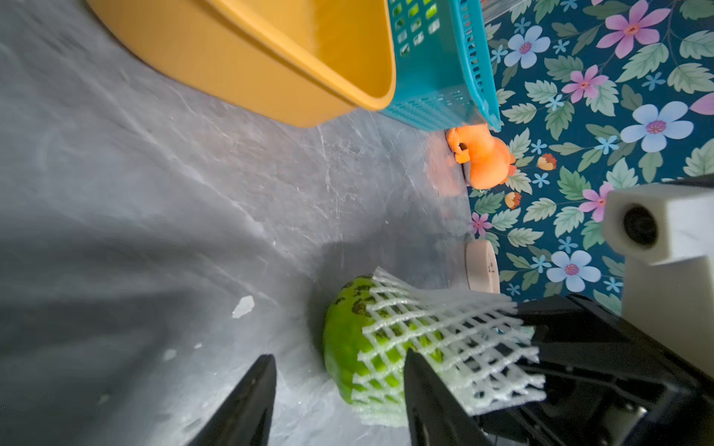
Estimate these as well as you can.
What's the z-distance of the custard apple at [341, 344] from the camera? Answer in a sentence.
I'd say 0.144 meters.
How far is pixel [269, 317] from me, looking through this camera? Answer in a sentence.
I'd say 0.143 meters.
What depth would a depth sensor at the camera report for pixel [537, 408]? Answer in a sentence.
It's 0.130 meters away.
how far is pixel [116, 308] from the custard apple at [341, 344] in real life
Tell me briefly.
Just about 0.104 meters.
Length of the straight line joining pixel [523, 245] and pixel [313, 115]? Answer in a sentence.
It's about 0.686 meters.
